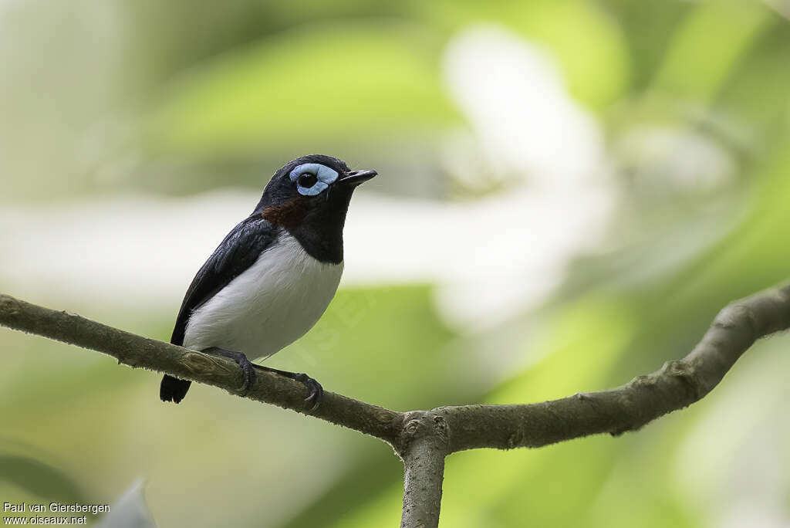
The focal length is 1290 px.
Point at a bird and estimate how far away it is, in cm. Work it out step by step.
Pixel: (271, 272)
Endpoints: (178, 401), (342, 161)
Size in the image = sqrt((342 - 178)**2 + (401 - 161)**2) = 291 px
Real size ~ 7.8 cm
Distance from the camera = focal length * real size / size in the image = 1290 * 7.8 / 291 = 34.6 cm
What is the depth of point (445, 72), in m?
0.45
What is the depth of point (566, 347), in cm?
38.7
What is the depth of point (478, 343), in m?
0.40
